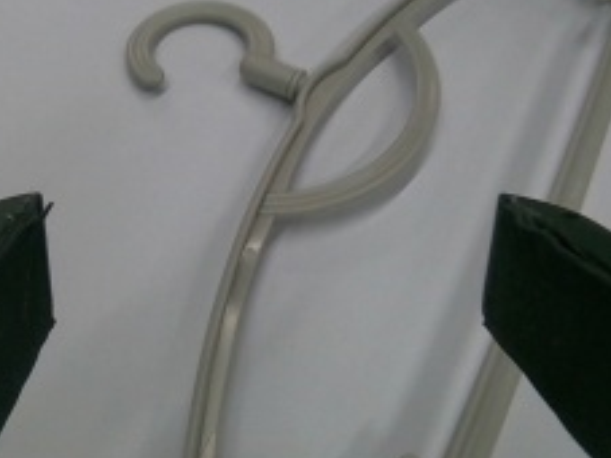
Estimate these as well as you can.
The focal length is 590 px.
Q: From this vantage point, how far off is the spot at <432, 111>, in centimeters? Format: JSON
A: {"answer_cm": 23.8}
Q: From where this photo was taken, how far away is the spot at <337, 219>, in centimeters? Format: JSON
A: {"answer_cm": 21.8}
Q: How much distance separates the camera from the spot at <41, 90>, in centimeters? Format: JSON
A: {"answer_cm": 22.9}
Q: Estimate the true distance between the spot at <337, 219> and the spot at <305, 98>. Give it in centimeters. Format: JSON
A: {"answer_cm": 5.2}
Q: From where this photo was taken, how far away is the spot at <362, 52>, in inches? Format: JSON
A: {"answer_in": 10.0}
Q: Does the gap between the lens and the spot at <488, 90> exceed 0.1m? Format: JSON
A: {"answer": true}
